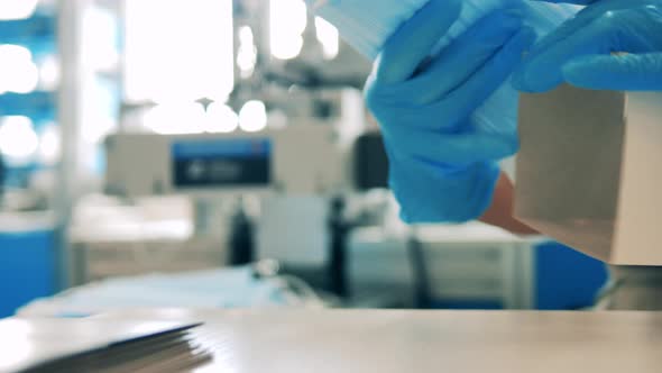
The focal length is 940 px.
Q: What is the real-world size of the white machine housing at its longest, in m?
A: 0.48
Q: how long the machine screen in real life
I need it in m.
A: 0.20
Q: Could you estimate how far the machine screen is from the camera, in m?
A: 1.92
